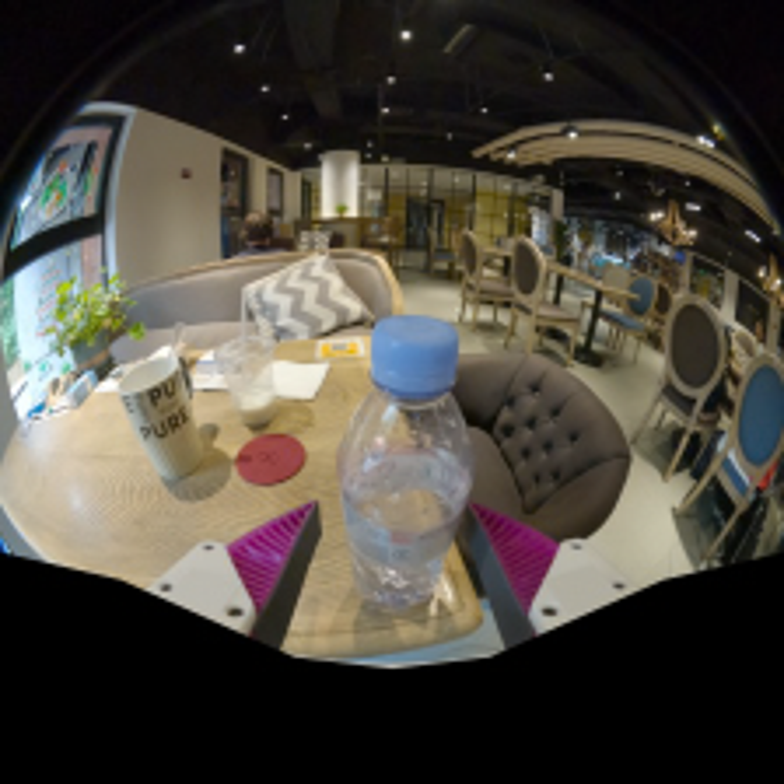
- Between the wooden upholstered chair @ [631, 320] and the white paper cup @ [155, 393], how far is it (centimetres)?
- approx 340.0 centimetres
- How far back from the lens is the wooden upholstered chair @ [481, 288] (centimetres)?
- It's about 269.6 centimetres away.
